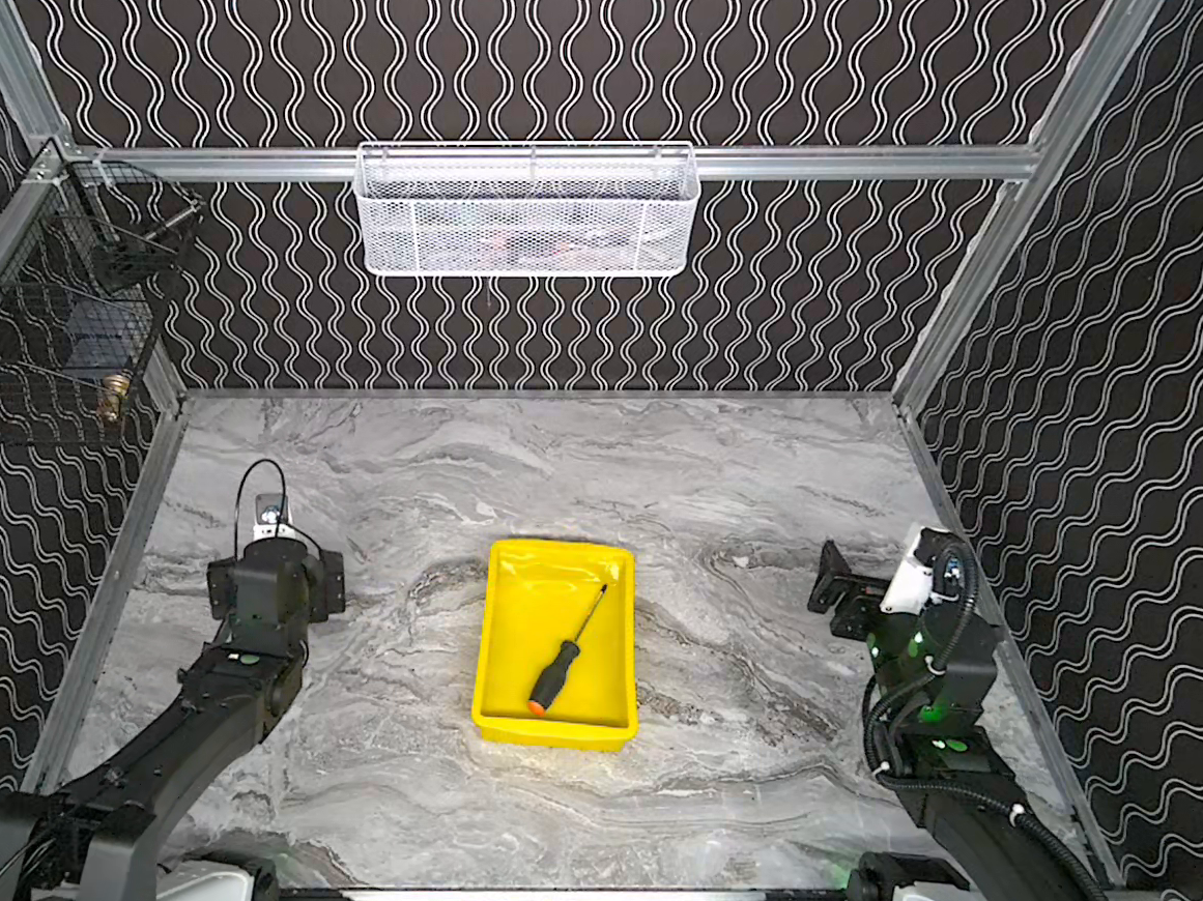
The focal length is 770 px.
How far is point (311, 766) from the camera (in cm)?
86.7
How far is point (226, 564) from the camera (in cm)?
81.3
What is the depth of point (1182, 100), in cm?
76.7
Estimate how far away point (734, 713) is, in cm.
90.9
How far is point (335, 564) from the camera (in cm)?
84.0
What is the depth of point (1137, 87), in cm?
82.7
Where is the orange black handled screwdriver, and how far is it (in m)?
(546, 688), 0.894 m
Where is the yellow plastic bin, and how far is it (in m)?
(539, 596), 1.005 m
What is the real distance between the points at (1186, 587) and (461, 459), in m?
0.835
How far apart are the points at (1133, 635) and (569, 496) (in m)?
0.653
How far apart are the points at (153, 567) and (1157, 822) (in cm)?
117.9
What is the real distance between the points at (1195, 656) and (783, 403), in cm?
61.0
